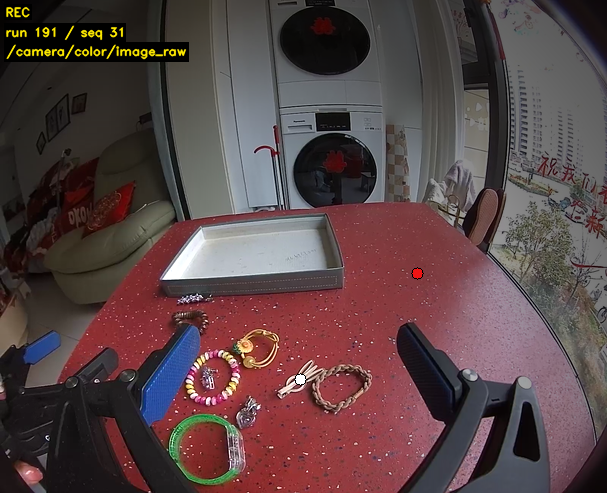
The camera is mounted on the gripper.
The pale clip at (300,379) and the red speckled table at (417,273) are 25.5cm apart.
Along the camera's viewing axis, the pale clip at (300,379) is 21.7cm out.
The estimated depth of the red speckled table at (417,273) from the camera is 34.8cm.
